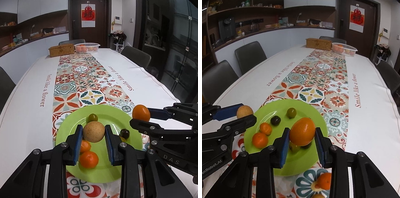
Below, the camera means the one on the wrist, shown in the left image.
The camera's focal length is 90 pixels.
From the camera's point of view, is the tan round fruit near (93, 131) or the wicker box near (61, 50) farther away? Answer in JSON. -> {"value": "wicker box"}
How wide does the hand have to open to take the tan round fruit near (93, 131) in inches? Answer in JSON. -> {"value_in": 1.0}
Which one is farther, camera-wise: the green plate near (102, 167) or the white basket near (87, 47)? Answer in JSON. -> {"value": "white basket"}
